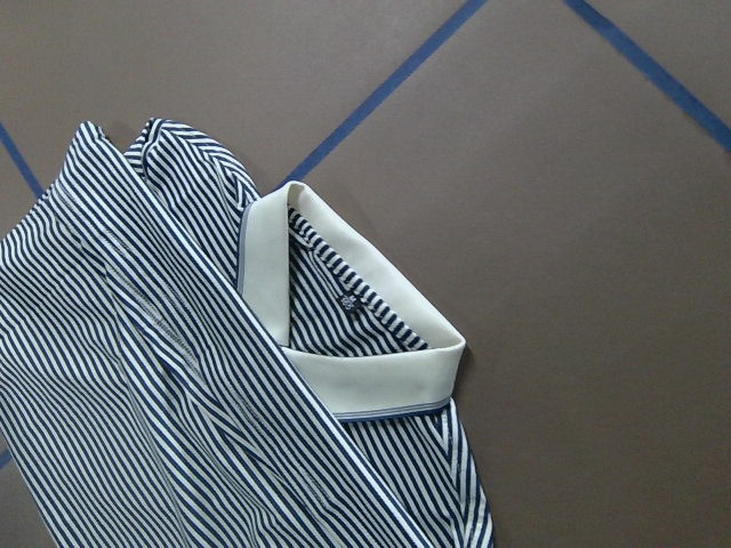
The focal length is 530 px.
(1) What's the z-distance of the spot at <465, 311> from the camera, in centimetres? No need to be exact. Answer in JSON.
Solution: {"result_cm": 34}
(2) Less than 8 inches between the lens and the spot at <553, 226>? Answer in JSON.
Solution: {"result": false}
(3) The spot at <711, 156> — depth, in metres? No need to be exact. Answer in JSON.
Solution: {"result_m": 0.30}
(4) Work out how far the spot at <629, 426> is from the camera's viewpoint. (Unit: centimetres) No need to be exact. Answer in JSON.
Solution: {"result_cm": 31}
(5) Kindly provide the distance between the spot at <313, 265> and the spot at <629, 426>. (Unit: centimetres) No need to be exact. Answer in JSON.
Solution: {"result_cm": 22}
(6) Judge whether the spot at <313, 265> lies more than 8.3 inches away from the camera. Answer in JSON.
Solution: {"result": true}
